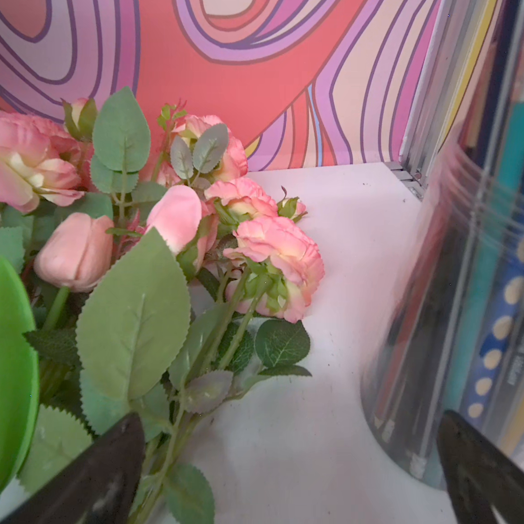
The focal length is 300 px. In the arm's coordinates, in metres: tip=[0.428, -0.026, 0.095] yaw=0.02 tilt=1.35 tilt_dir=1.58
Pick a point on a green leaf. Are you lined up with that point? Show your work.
Green leaf: pixel (188, 493)
Where the gripper would land, going straight down: (285, 509)
Offset right in the picture: about -0.046 m
Offset up in the picture: about 0.002 m
Picture right, in the arm's axes = (cos(yaw), sin(yaw)) = (cos(0.02), sin(0.02)) = (1.000, 0.020)
Picture up, in the arm's axes = (-sin(yaw), cos(yaw)) = (-0.020, 1.000)
Move = offset right * picture right + offset up * picture up = -0.046 * (1.000, 0.020) + 0.002 * (-0.020, 1.000) = (-0.046, 0.001) m
Goal = tip + move = (0.428, -0.026) + (-0.046, 0.001) = (0.382, -0.025) m
Distance to move = sqrt((-0.046)^2 + 0.001^2) = 0.046 m
Lined up (within 0.02 m)? 0.046 >= 0.02, so no
